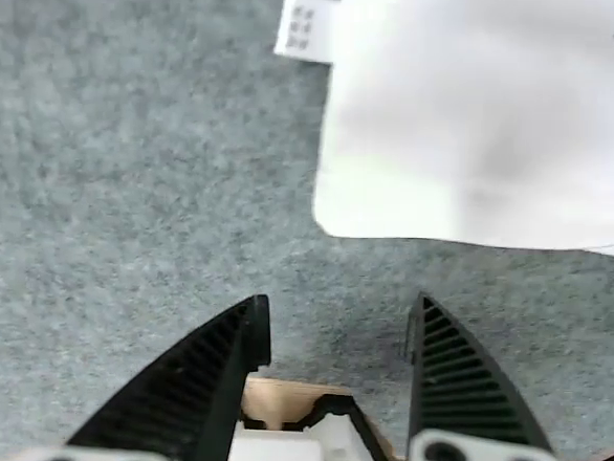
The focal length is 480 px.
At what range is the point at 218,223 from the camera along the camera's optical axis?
0.502ft

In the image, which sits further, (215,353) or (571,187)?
(571,187)

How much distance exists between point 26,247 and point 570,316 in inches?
7.81

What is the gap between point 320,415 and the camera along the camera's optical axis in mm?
211

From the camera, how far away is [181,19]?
0.394 ft

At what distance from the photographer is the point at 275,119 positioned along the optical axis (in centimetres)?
13.6

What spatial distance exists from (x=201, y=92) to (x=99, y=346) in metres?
0.111

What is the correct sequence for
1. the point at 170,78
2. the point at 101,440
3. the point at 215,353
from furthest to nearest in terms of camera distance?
the point at 170,78
the point at 215,353
the point at 101,440

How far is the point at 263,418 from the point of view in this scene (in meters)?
0.214

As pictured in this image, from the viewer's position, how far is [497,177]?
5.95 inches

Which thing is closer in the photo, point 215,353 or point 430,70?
point 215,353

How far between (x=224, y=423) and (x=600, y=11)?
13.7 centimetres

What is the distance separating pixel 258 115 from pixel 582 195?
105 millimetres

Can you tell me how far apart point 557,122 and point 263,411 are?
16.0 centimetres

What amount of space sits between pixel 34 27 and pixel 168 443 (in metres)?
0.107

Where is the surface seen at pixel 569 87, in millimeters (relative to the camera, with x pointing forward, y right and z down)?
(137, 73, -40)

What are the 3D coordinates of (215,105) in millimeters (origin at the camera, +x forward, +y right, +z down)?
(132, -26, -35)

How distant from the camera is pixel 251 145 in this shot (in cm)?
13.9

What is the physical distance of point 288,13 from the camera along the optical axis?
0.121m

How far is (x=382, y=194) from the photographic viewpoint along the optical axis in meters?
0.151

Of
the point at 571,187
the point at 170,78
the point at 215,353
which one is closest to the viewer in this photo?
the point at 215,353

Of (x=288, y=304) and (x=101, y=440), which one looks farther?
(x=288, y=304)

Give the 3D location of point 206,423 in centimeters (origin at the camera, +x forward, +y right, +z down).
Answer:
(8.6, -1.8, 3.5)
